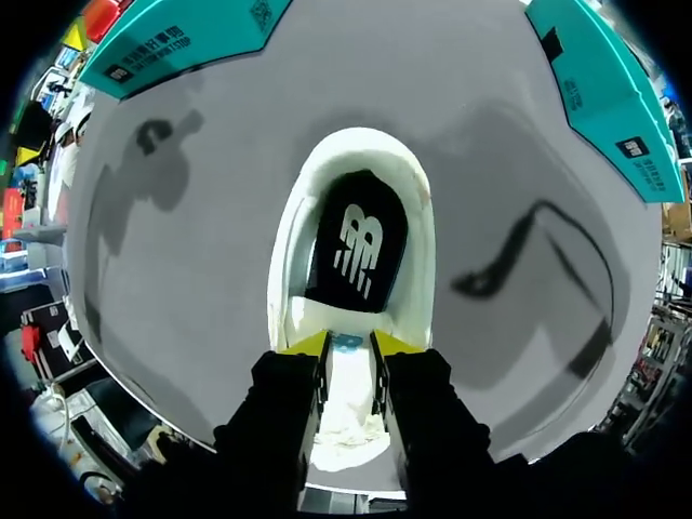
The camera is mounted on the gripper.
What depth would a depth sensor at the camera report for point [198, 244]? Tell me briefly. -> 201 millimetres, roughly.
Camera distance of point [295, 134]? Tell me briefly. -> Looks like 187 millimetres.
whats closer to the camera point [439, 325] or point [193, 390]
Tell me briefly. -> Closer: point [439, 325]
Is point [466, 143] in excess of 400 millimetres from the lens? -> nope
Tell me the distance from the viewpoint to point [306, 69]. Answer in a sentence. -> It's roughly 181 millimetres from the lens.
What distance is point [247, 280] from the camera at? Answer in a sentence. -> It's roughly 199 millimetres from the lens.
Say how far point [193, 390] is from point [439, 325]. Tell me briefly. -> Just about 332 millimetres.
